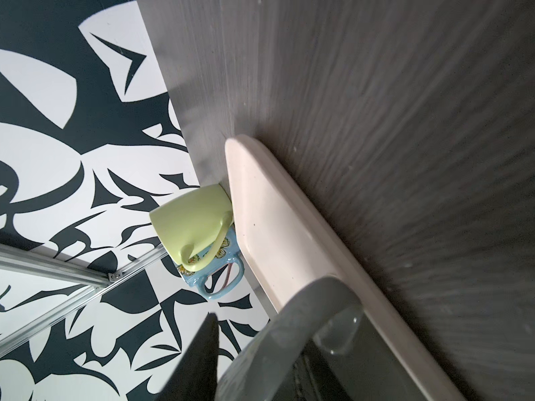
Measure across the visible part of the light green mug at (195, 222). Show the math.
Actual size: about 9.4 cm
Edges: (182, 195), (214, 258)
Size in the image = sqrt((214 - 182)^2 + (258 - 195)^2) = 71 px
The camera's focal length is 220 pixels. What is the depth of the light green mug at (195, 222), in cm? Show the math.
Depth = focal length * actual size / size in the image = 220 * 9.4 / 71 = 29.1 cm
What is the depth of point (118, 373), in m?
0.69
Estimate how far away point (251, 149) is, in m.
0.12
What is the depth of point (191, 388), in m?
0.06
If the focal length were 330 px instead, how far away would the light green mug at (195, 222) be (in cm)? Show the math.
Depth = focal length * actual size / size in the image = 330 * 9.4 / 71 = 43.7 cm
